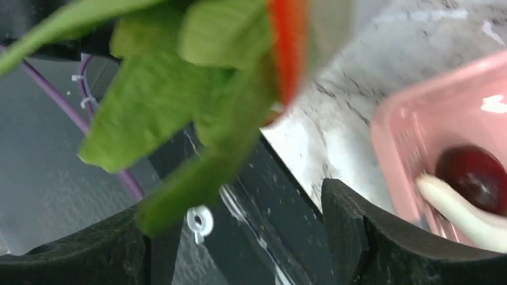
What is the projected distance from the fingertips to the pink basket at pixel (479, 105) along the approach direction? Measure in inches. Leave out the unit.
2.9

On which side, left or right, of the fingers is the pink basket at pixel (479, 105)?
right

